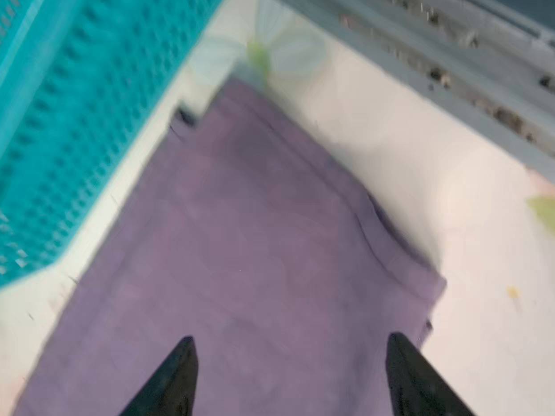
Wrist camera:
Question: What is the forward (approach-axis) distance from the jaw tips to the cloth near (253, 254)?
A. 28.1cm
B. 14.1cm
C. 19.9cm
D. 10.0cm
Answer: D

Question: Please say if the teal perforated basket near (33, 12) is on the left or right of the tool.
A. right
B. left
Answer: B

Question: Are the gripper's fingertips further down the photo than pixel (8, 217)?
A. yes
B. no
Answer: A

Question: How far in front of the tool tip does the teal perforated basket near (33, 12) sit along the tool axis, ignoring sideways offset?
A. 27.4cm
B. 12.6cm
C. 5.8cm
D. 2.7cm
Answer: A

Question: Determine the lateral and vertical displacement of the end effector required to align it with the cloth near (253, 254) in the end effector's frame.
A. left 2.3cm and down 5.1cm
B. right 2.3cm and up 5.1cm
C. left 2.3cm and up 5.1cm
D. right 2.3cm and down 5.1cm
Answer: A

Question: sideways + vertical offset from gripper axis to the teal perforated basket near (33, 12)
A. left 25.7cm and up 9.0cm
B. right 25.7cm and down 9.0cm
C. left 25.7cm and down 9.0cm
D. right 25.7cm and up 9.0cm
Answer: A

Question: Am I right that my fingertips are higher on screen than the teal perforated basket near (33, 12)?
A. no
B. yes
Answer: A

